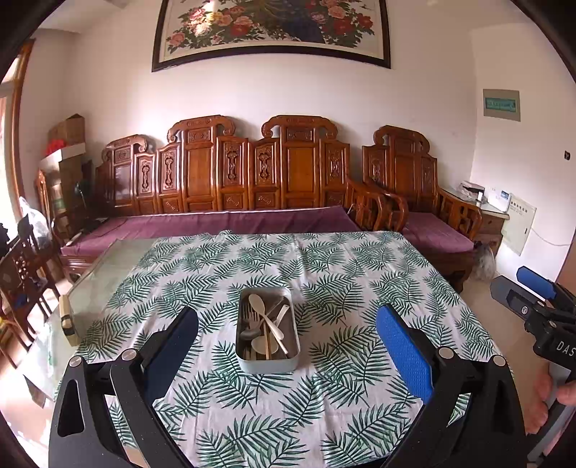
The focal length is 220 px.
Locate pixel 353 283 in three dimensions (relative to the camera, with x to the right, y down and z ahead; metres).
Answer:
(0.194, 0.115, 0.630)

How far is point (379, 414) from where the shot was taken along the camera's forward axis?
0.286 metres

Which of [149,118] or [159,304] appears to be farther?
[149,118]

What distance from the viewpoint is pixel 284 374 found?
14.96 inches

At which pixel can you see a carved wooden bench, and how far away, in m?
(230, 179), 1.437 m

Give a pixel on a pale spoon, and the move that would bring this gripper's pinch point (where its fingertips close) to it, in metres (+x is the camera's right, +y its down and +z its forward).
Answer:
(257,301), offset (-0.072, 0.102, 0.391)

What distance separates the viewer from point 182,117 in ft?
4.221

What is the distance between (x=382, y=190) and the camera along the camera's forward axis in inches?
47.32

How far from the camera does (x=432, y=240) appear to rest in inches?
41.89

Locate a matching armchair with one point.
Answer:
[417,194]

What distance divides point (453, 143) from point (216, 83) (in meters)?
2.013

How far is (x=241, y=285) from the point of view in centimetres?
61.6

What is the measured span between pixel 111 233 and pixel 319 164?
1.514 m

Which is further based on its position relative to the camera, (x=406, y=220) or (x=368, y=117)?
(x=368, y=117)

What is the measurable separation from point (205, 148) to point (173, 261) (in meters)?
0.994

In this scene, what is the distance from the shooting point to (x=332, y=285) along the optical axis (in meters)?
0.625

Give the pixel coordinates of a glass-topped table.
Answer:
(97, 277)

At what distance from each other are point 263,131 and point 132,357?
60.37 inches

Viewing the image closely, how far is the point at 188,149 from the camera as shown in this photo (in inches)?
53.28

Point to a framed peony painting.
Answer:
[273, 28]

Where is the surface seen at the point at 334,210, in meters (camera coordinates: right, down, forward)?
(0.314, -0.232, 1.448)

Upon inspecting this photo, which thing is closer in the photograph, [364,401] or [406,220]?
[364,401]
